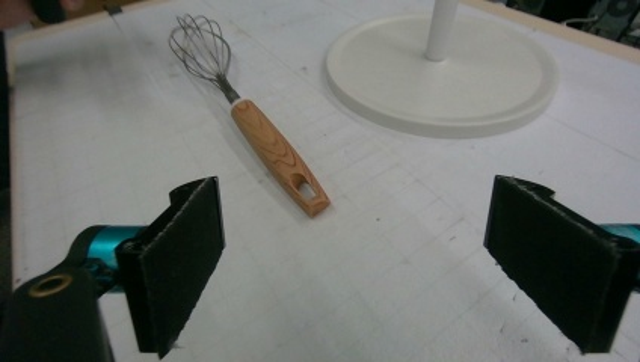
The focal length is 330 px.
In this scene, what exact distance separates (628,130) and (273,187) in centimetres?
26.5

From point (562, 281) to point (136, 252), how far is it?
92 millimetres

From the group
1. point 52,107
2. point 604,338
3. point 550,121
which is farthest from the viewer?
point 52,107

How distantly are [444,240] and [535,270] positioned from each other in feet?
0.365

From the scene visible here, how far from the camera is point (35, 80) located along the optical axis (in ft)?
1.170

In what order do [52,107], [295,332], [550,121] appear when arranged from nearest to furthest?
[295,332] → [550,121] → [52,107]

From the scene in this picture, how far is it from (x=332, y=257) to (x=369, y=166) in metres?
0.077

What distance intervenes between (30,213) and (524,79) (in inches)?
15.59

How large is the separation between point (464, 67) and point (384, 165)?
13.9 centimetres

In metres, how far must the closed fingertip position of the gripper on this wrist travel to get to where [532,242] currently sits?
0.055

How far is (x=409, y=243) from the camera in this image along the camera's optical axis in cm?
19.2

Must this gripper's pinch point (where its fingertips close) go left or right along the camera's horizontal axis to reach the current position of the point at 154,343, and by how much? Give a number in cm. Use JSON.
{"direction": "left", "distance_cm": 4.2}

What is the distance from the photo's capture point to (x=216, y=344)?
161 mm

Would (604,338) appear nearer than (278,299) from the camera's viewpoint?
Yes

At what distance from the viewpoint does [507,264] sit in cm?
9.3

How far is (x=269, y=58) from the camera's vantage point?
13.90 inches

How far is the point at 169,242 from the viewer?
72mm

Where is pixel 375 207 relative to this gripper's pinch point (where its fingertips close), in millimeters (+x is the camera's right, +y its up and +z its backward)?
(27, -11, -98)

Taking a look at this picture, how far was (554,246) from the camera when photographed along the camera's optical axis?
7.6cm

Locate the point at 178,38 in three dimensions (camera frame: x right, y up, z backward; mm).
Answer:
(-174, 176, -404)

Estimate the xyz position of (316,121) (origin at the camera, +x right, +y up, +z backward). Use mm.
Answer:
(-3, 49, -275)

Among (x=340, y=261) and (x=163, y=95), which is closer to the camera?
(x=340, y=261)

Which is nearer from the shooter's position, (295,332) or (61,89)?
(295,332)

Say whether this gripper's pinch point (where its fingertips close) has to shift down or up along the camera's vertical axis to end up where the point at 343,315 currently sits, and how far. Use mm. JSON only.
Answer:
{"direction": "down", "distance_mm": 62}

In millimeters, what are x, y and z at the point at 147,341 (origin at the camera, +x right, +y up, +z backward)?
(-35, -33, -67)

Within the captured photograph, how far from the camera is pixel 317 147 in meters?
0.254

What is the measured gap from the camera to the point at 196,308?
174 mm
